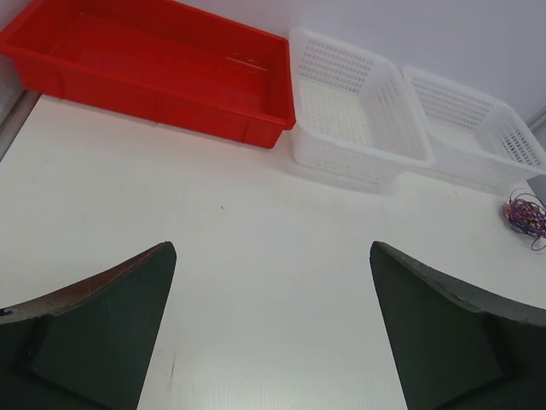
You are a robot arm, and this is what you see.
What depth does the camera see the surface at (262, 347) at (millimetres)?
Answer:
409 mm or so.
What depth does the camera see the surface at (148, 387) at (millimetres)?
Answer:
351 mm or so.
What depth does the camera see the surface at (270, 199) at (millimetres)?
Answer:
548 mm or so.
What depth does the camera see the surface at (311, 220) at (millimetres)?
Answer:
549 mm or so.
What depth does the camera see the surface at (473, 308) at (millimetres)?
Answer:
74 mm or so.
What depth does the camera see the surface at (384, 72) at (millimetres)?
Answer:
756 mm or so.
